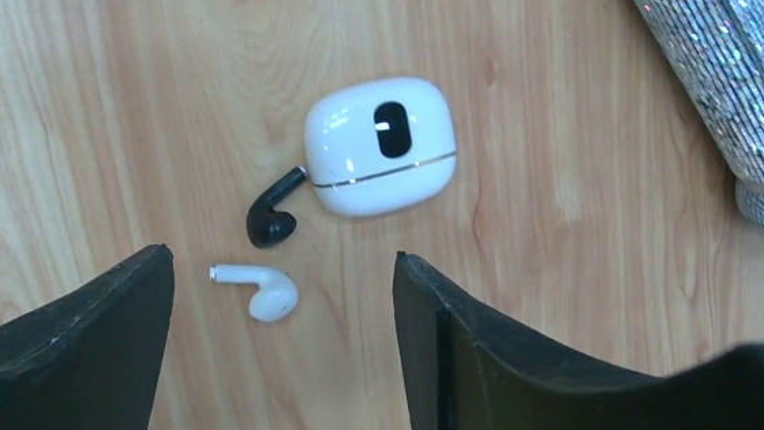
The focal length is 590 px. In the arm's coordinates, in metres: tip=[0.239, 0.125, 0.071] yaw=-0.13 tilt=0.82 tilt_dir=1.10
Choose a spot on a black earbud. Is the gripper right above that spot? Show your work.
Black earbud: at (272, 225)
Spot straight below the gripper: (230, 229)
Offset right in the image ≈ 0.012 m
Offset up in the image ≈ 0.002 m
Image right, in the arm's axes = (cos(yaw), sin(yaw)) = (cos(-0.13), sin(-0.13)) = (0.992, -0.130)
Image up, in the arm's axes = (-sin(yaw), cos(yaw)) = (0.130, 0.992)
Move = offset right * image right + offset up * image up = 0.012 * (0.992, -0.130) + 0.002 * (0.130, 0.992) = (0.012, 0.000) m
Target = tip + move = (0.239, 0.125) + (0.012, 0.000) = (0.251, 0.125) m
Distance to move = sqrt(0.012^2 + 0.000^2) = 0.012 m
Lined up (within 0.02 m)? 0.012 < 0.02, so yes
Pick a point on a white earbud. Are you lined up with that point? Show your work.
White earbud: at (274, 298)
Spot straight below the gripper: (230, 229)
Offset right in the image ≈ 0.013 m
Offset up in the image ≈ -0.023 m
Image right, in the arm's axes = (cos(yaw), sin(yaw)) = (cos(-0.13), sin(-0.13)) = (0.992, -0.130)
Image up, in the arm's axes = (-sin(yaw), cos(yaw)) = (0.130, 0.992)
Move = offset right * image right + offset up * image up = 0.013 * (0.992, -0.130) + (-0.023) * (0.130, 0.992) = (0.010, -0.025) m
Target = tip + move = (0.239, 0.125) + (0.010, -0.025) = (0.249, 0.100) m
Distance to move = sqrt(0.010^2 + (-0.025)^2) = 0.027 m
Lined up (within 0.02 m)? 0.027 >= 0.02, so no
